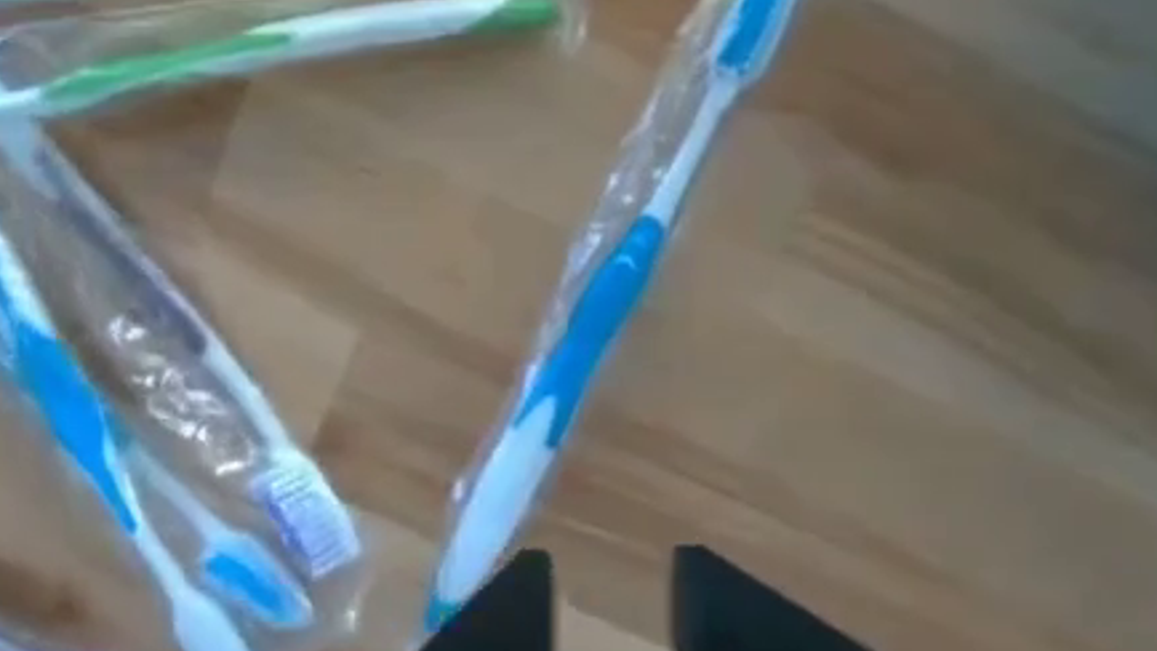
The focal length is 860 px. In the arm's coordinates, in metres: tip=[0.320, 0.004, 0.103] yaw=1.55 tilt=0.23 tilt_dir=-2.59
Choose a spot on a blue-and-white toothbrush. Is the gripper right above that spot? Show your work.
Blue-and-white toothbrush: pixel (758, 17)
Spot straight below the gripper: (639, 431)
Error right in the picture ≈ 0.025 m
Error up in the picture ≈ 0.094 m
Picture right, in the arm's axes = (cos(yaw), sin(yaw)) = (cos(1.55), sin(1.55)) = (0.021, 1.000)
Picture up, in the arm's axes = (-sin(yaw), cos(yaw)) = (-1.000, 0.021)
Move = error right * picture right + error up * picture up = 0.025 * (0.021, 1.000) + 0.094 * (-1.000, 0.021) = (-0.093, 0.027) m
Goal = tip + move = (0.320, 0.004) + (-0.093, 0.027) = (0.227, 0.031) m
Distance to move = sqrt((-0.093)^2 + 0.027^2) = 0.097 m
Lined up (within 0.02 m)? 0.097 >= 0.02, so no
